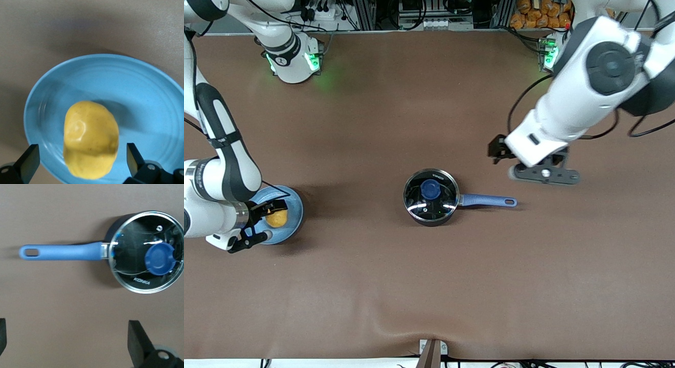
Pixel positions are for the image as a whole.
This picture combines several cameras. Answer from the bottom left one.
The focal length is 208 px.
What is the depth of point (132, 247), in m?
0.447
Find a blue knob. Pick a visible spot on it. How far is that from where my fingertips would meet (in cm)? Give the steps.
Where the fingertips would meet: at (67, 331), depth: about 16.4 cm
Blue knob: at (158, 257), depth: about 38.2 cm
Ahead = object depth - fingertip depth = 38.2 - 16.4 = 21.8 cm
Right of the fingertips: about 15.5 cm
Down from the fingertips: about -5.4 cm
Straight-line distance = sqrt(ahead^2 + right^2 + down^2) = sqrt(21.8^2 + 15.5^2 + (-5.4)^2) = 27.3 cm
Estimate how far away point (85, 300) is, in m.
0.520
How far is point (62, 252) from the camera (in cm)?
39.0
